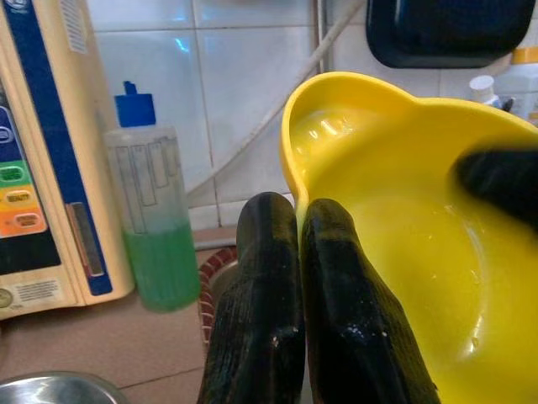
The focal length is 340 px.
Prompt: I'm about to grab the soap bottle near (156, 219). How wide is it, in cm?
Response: 5.6

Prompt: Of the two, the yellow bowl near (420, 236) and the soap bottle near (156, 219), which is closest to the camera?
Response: yellow bowl

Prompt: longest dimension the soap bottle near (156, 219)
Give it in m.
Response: 0.206

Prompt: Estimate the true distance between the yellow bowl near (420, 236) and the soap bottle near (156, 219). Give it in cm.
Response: 21.2

